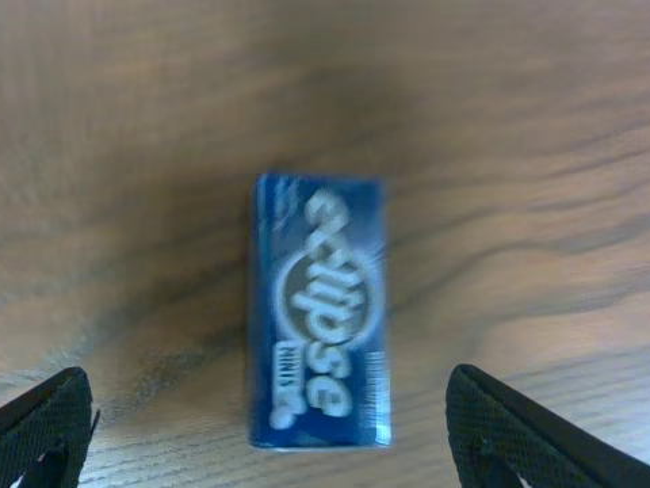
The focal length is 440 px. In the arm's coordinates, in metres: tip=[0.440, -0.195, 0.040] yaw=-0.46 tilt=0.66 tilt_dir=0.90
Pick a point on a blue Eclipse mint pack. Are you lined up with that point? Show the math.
Blue Eclipse mint pack: pixel (318, 366)
Spot straight below the gripper: (245, 387)
Offset right in the picture ≈ 0.019 m
Offset up in the picture ≈ 0.006 m
Picture right, in the arm's axes = (cos(yaw), sin(yaw)) = (cos(-0.46), sin(-0.46)) = (0.896, -0.444)
Picture up, in the arm's axes = (-sin(yaw), cos(yaw)) = (0.444, 0.896)
Move = offset right * picture right + offset up * picture up = 0.019 * (0.896, -0.444) + 0.006 * (0.444, 0.896) = (0.020, -0.003) m
New position = tip + move = (0.440, -0.195) + (0.020, -0.003) = (0.460, -0.198) m
Length of the move = sqrt(0.020^2 + (-0.003)^2) = 0.02022 m
Lined up (within 0.02 m)? 0.02022 >= 0.02, so no
